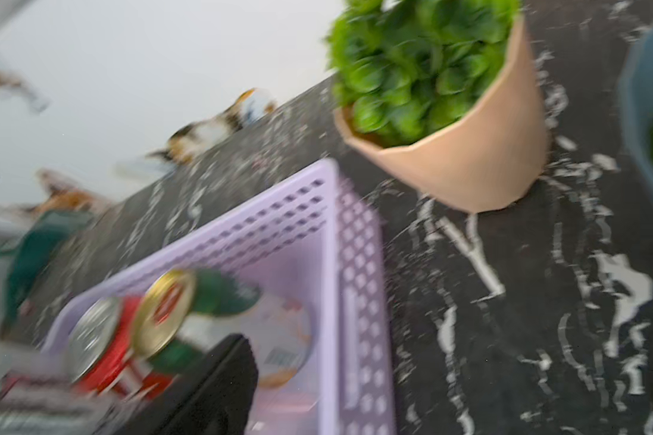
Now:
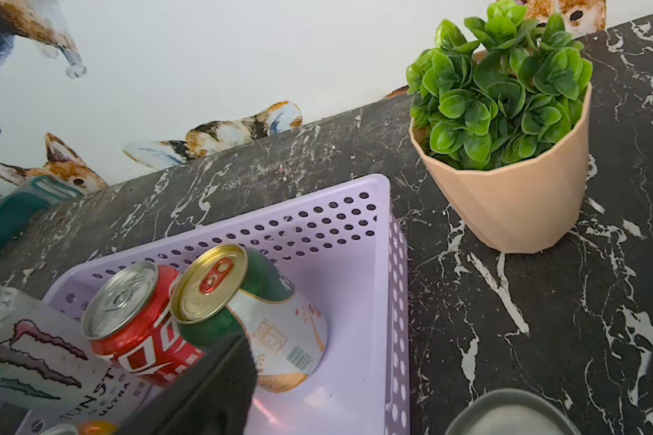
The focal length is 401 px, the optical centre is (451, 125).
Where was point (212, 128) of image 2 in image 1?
[190, 131]
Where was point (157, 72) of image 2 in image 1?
[115, 89]
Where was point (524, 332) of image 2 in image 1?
[498, 294]
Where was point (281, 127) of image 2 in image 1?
[256, 115]
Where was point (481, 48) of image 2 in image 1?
[389, 1]
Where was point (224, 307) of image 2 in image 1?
[175, 335]
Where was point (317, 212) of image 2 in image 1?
[275, 209]
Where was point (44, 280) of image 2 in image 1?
hidden
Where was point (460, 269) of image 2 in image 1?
[432, 237]
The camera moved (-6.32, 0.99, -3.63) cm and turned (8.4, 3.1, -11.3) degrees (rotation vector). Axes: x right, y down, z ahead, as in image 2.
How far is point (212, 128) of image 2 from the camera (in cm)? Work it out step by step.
In image 1: (190, 131)
Lens distortion: small
With the camera's turn undone = (190, 131) rotated by (-8.4, -3.1, 11.3) degrees = (155, 135)
Parallax in x = 155 − 212 = -57 px
Pixels from centre = 155 − 451 = -296 px
Depth = (focal length × move right − pixels from centre × move ahead) ÷ parallax = (401 × (-6.32) − (-296) × (-3.63)) ÷ (-57) = (-2534.32 − 1074.48) ÷ (-57) = -3608.8 ÷ (-57) = 63.3 cm
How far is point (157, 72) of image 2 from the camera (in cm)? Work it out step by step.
In image 1: (115, 89)
Lens distortion: small
With the camera's turn undone = (115, 89) rotated by (-8.4, -3.1, 11.3) degrees = (90, 78)
Parallax in x = 90 − 157 = -67 px
Pixels from centre = 90 − 451 = -361 px
Depth = (focal length × move right − pixels from centre × move ahead) ÷ parallax = (401 × (-6.32) − (-361) × (-3.63)) ÷ (-67) = (-2534.32 − 1310.43) ÷ (-67) = -3844.75 ÷ (-67) = 57.4 cm
